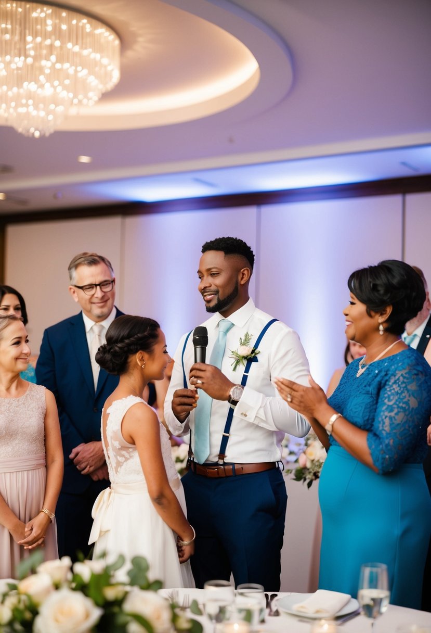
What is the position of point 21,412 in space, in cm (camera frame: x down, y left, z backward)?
(42, 85, -312)

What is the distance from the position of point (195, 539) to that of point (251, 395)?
690mm

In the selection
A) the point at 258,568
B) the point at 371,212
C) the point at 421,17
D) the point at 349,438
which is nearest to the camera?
the point at 349,438

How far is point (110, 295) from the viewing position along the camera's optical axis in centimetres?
383

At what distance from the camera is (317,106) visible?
5254 millimetres

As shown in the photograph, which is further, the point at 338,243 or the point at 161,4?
the point at 338,243

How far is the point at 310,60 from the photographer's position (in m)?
4.41

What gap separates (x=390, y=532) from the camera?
2404 mm

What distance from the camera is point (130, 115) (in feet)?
19.7

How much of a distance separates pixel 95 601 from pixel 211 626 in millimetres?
574

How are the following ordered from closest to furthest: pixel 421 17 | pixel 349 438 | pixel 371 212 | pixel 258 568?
pixel 349 438 < pixel 258 568 < pixel 421 17 < pixel 371 212

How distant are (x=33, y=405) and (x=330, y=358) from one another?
15.7 ft

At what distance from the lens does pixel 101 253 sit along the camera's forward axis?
9.15 meters

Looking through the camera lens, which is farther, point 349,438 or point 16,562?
point 16,562

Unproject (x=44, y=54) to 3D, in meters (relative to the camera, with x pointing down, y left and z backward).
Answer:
(-1.59, 1.04, -4.35)

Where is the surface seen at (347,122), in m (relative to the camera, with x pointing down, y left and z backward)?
(-1.52, -1.03, -5.59)

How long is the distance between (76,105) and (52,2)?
722 millimetres

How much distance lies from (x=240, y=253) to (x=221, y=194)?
209 inches

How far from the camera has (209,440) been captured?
9.78 feet

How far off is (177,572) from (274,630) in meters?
0.99

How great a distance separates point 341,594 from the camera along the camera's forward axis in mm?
1972

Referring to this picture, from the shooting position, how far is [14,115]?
4.72 metres
